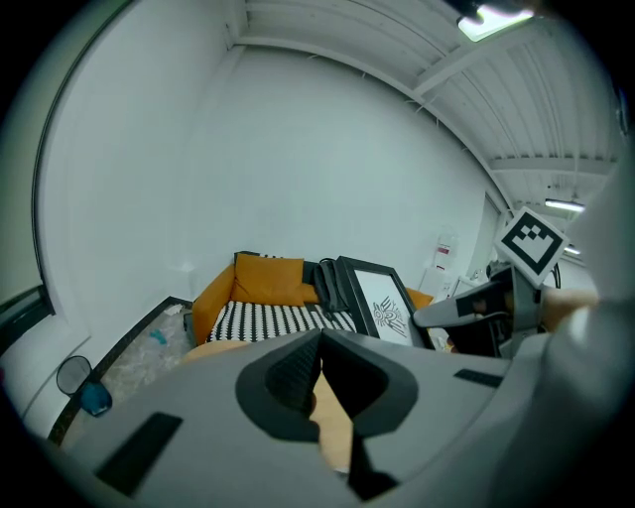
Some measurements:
1. I need to know: is the spot at (199, 287) over 84 cm from the camera?
A. No
B. Yes
B
2. distance camera the spot at (301, 208)
A. 375.6 cm
B. 123.8 cm
C. 215.6 cm
B
3. I'm trying to tell which is farther from the camera, the spot at (384, 235) or the spot at (286, 307).
A. the spot at (384, 235)
B. the spot at (286, 307)
A
4. How far is it from the spot at (255, 302) over to the spot at (217, 221)?
A. 47.5 cm
B. 74.4 cm
B
